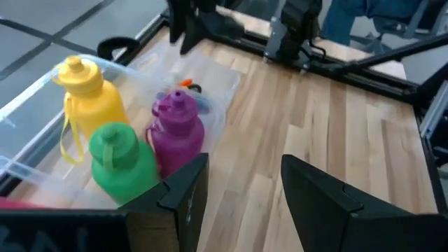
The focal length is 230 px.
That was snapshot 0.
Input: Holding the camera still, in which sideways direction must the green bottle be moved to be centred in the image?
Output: right
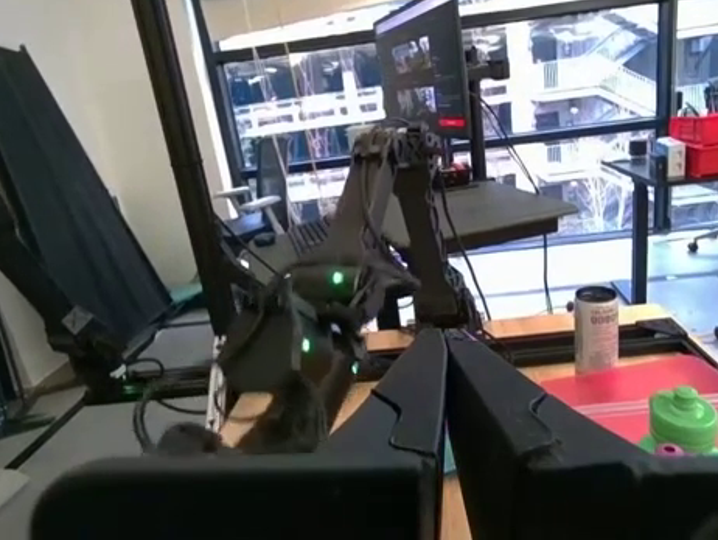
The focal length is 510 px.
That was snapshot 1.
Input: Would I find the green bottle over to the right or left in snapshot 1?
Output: right
